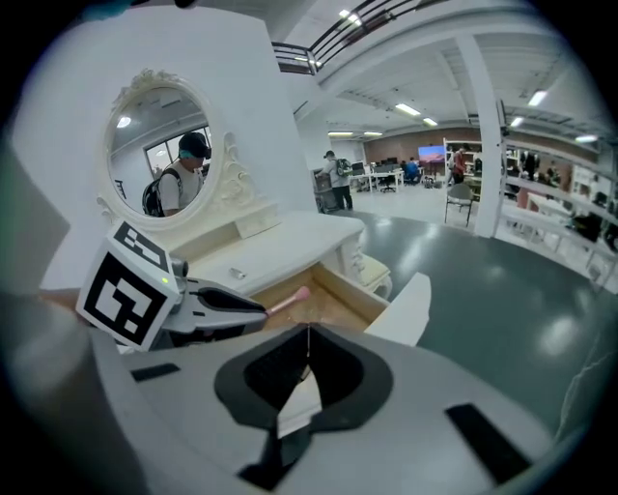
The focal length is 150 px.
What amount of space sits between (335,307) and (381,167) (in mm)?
5554

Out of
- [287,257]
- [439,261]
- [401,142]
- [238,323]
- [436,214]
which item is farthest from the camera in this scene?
[401,142]

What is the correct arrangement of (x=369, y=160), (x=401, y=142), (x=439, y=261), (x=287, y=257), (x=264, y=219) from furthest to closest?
(x=369, y=160) > (x=401, y=142) > (x=439, y=261) > (x=264, y=219) > (x=287, y=257)

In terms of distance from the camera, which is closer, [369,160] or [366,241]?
[366,241]

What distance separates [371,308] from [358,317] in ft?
0.173

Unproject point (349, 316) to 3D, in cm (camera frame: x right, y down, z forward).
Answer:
(8.5, 14.6, 29.9)

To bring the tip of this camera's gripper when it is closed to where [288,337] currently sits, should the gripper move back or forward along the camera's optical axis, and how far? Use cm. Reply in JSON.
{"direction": "back", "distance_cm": 2.3}

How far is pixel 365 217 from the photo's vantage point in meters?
2.868

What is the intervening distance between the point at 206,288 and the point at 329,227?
32.8 centimetres

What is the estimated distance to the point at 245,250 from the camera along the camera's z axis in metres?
0.410

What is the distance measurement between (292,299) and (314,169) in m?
3.950

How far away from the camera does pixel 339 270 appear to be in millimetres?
439

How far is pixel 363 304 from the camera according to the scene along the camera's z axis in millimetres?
268

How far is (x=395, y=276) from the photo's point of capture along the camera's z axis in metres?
1.311

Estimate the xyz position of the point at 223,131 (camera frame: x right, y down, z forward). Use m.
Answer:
(-0.340, -0.467, 0.426)

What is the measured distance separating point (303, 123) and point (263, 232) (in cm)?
392.1

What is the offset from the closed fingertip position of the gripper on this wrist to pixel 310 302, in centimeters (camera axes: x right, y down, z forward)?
(0.7, 8.2, 26.0)

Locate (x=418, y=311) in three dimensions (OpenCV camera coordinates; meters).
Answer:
(0.147, 0.084, 0.163)

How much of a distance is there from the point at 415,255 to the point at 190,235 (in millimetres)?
1961

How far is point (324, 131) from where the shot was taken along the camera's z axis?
3.325m

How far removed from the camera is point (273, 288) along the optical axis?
38.9 cm

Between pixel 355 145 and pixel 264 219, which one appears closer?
pixel 264 219

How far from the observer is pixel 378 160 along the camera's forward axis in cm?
483.3

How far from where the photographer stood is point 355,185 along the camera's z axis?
17.248ft

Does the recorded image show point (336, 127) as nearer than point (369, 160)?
Yes

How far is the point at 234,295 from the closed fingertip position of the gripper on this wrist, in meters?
0.123

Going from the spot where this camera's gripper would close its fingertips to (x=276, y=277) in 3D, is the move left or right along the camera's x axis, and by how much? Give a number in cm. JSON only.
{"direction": "left", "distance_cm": 5.9}
